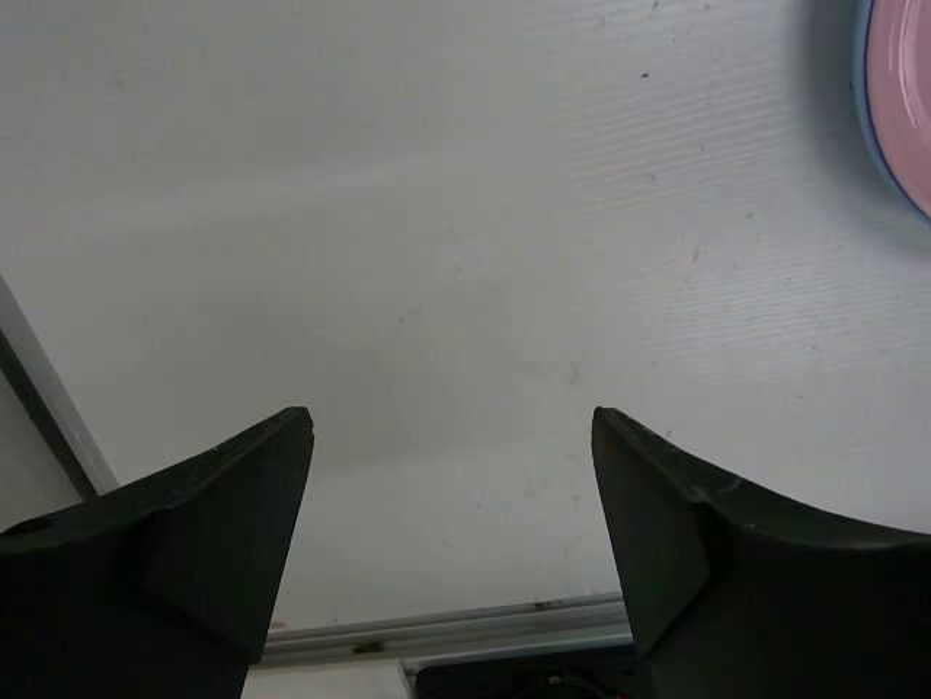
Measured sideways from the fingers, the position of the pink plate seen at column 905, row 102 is seven inches right.
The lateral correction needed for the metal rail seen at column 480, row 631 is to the right.
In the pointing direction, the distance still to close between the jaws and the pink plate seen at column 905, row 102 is five inches.
